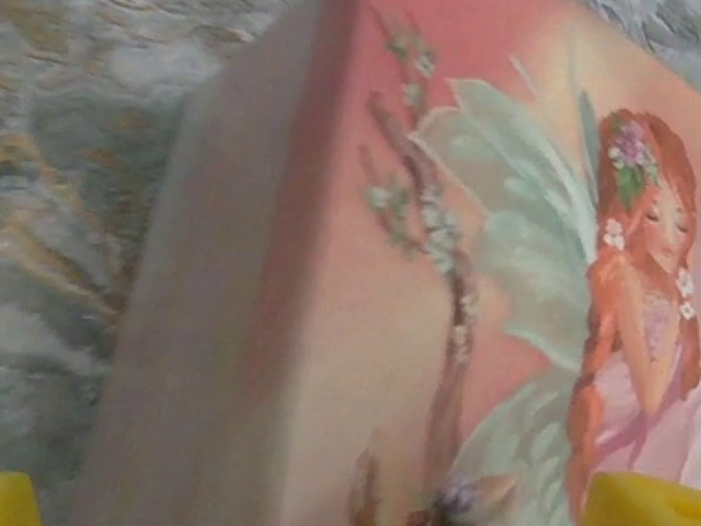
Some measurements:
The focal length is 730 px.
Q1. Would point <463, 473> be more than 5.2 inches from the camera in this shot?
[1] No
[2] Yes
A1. 1

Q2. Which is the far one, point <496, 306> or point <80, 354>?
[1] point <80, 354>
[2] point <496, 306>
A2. 1

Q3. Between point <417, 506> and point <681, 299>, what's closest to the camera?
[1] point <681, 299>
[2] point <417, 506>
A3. 2

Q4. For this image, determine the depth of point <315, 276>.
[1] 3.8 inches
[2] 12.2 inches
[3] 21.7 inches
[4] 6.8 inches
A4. 1

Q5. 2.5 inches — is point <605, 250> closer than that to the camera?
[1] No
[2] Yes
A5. 1

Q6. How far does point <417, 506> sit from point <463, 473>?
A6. 0.4 inches

